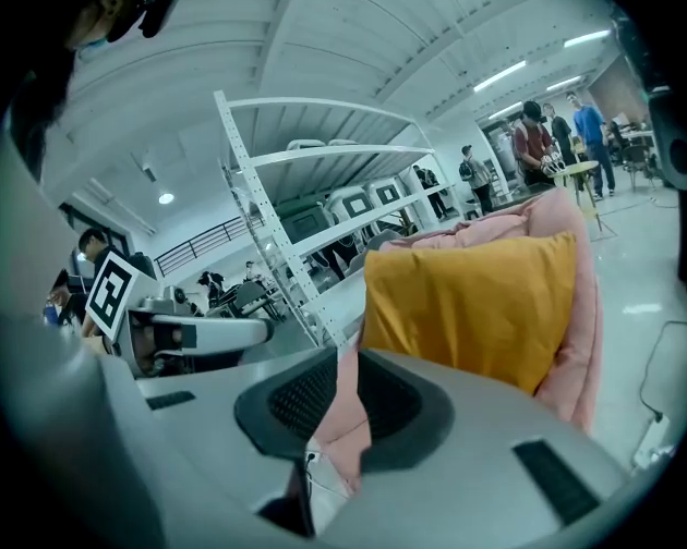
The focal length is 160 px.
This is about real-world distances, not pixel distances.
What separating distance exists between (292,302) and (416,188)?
6.676 feet

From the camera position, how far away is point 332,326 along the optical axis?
665 mm

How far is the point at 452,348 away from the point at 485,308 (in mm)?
103

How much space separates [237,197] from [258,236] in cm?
33.1

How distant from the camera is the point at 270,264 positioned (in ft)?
3.54

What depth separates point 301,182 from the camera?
1005 mm

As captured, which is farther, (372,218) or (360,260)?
(360,260)

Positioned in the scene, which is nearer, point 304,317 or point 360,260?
point 304,317

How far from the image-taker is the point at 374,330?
43.7cm

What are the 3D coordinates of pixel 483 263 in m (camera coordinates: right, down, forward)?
(0.250, -0.019, 0.240)

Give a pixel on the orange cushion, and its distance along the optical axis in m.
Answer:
(473,300), 0.244 m

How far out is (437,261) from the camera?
0.31 meters

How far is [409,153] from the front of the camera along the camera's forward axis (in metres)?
1.26

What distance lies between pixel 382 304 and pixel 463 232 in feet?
1.03

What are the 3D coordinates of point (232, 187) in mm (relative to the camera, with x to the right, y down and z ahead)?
(-791, -610, 965)

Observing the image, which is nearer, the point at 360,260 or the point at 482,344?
the point at 482,344

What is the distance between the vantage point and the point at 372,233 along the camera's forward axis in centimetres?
174.9

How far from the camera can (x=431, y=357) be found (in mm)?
312
